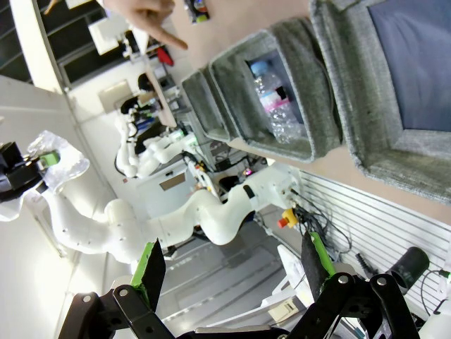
Physically, the bottle at (285, 126) is about 0.173 meters in length.
